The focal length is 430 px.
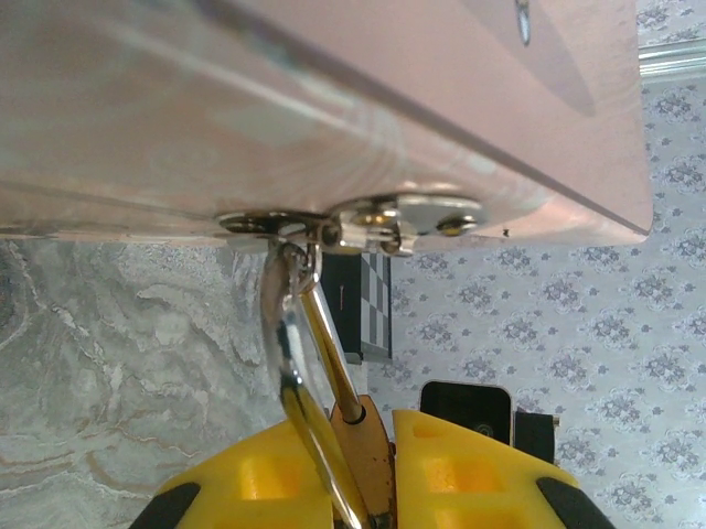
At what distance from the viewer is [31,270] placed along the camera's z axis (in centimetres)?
13.1

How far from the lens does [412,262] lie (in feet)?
2.369

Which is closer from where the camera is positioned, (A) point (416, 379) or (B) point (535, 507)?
(B) point (535, 507)

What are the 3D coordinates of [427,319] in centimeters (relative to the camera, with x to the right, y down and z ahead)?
(11.1, 8.6, 69.5)

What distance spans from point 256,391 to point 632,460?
1.837 feet

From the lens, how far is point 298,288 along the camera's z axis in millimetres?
63

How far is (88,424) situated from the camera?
5.86 inches

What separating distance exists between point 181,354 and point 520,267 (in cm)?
58.6

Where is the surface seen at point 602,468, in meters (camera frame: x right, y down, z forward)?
(0.334, 0.279, 0.585)

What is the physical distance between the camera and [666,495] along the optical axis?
1.827 feet

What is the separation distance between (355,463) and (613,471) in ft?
2.182

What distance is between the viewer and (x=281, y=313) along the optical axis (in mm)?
61

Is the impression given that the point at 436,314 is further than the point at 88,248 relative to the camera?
Yes

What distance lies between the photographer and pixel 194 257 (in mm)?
217

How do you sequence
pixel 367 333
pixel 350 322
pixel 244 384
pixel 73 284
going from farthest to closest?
pixel 367 333 > pixel 350 322 > pixel 244 384 > pixel 73 284

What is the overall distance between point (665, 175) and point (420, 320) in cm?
43.4

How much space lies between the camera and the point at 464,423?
0.633ft
